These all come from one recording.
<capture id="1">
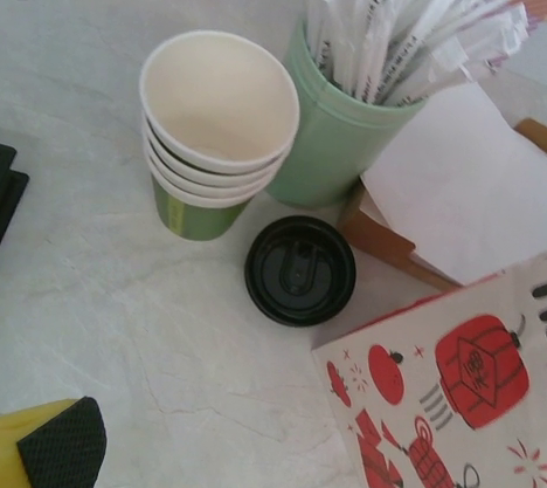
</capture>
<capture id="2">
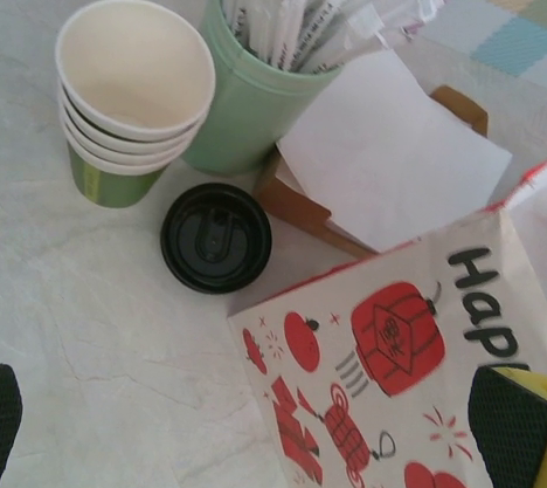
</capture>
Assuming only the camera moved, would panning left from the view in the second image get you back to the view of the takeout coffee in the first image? yes
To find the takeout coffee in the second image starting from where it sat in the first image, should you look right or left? left
